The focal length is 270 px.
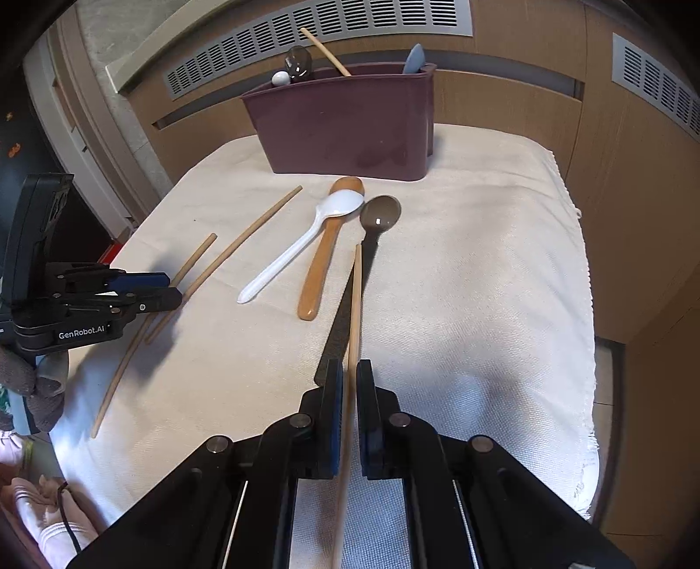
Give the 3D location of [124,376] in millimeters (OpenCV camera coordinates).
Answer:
(-191, 68, 164)

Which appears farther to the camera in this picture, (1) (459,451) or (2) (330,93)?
(2) (330,93)

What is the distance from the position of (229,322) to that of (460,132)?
33.7 cm

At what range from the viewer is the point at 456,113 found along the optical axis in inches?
10.96

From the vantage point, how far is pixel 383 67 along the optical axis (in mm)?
194

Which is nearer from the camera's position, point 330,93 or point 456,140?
point 330,93

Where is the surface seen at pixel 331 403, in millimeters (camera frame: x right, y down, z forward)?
(-6, 36, 86)

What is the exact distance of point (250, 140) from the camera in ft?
1.290

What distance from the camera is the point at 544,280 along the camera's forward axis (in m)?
0.137

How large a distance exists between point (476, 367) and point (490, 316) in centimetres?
3.1

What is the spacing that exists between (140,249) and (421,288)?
0.341 meters

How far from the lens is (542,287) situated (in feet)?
0.439

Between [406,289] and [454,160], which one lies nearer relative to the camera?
[406,289]

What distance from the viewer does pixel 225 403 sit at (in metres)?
0.141

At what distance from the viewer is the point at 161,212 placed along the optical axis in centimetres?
31.8

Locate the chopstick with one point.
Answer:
(350, 359)

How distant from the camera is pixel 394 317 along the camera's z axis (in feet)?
0.500
